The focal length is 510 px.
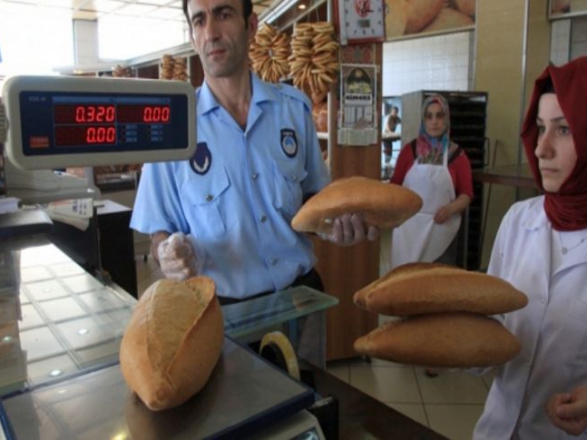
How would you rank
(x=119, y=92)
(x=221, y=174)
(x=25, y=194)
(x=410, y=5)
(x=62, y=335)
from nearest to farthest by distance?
(x=119, y=92), (x=62, y=335), (x=221, y=174), (x=25, y=194), (x=410, y=5)

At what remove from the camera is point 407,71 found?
21.0ft

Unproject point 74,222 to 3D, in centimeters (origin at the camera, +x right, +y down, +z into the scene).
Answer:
(-110, 1, 260)

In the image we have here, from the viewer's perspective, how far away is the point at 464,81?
222 inches

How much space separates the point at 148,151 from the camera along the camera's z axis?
657 millimetres

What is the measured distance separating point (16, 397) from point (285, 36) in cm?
304

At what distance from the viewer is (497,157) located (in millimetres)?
5249

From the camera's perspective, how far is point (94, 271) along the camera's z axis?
90.2 inches

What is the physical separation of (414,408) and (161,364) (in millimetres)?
2452

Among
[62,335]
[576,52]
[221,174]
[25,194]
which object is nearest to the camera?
[62,335]

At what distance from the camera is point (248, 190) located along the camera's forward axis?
168 centimetres

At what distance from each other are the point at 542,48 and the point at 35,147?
17.8 feet

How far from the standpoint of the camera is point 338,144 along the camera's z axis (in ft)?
10.0

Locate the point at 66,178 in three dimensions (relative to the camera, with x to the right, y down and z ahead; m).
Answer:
(-1.39, -0.26, 3.18)

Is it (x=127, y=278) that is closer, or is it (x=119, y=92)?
(x=119, y=92)

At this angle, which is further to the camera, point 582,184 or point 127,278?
point 127,278

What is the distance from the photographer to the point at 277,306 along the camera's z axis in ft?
3.61

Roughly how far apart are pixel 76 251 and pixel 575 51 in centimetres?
476

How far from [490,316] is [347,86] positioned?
2203mm

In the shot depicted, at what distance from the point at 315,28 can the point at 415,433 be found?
99.9 inches

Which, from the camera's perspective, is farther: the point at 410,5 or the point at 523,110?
the point at 410,5

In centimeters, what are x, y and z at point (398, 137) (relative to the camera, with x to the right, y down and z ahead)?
(124, -97, 598)

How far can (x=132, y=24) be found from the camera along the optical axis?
438 inches
